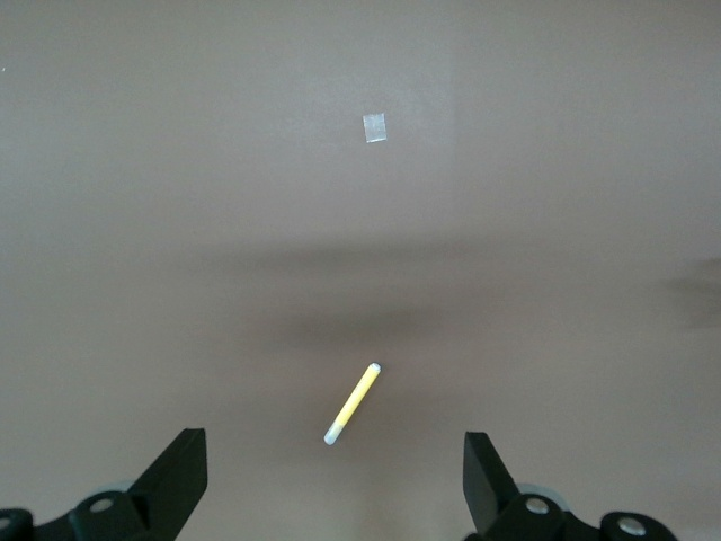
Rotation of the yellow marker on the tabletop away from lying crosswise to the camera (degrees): 60 degrees
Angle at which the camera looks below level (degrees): 77 degrees
